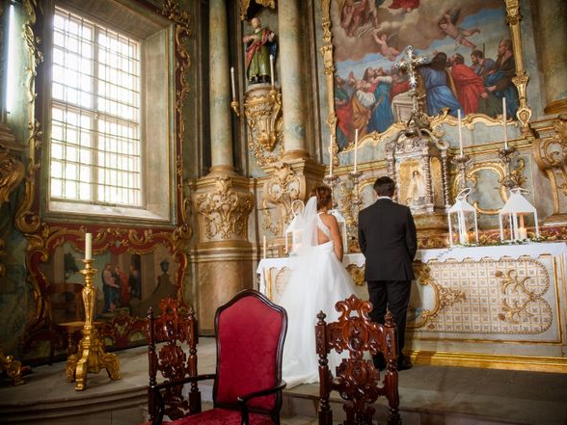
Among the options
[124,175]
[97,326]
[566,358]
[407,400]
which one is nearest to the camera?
[407,400]

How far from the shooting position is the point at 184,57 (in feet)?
27.0

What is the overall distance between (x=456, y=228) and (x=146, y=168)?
4.89 metres

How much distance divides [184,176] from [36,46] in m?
2.84

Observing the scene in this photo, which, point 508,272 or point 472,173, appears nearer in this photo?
point 508,272

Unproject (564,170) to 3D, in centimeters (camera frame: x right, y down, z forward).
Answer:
(315, -48, 533)

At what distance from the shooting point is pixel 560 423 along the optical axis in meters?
2.79

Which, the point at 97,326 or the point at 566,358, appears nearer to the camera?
the point at 566,358

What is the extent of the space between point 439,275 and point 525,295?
0.77 m

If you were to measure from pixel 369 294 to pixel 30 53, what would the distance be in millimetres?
5108

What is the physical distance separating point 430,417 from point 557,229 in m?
2.68

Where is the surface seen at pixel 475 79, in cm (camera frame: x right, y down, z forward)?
(261, -180, 645)

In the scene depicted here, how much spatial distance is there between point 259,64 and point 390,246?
4935 millimetres

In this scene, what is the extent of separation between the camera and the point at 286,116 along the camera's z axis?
753 centimetres

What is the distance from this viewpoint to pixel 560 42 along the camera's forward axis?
578 centimetres

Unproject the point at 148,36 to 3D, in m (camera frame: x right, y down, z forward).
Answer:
(-2.32, -3.02, 8.16)

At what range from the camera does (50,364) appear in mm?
5523

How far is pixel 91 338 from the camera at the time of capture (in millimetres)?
4503

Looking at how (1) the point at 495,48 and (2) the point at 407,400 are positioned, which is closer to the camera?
(2) the point at 407,400

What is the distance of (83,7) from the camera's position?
23.3 feet

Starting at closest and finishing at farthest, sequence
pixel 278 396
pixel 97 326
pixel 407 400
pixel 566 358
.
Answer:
pixel 278 396, pixel 407 400, pixel 566 358, pixel 97 326

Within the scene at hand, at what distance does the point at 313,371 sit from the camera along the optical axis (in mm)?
4139

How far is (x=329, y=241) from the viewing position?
4.50 metres
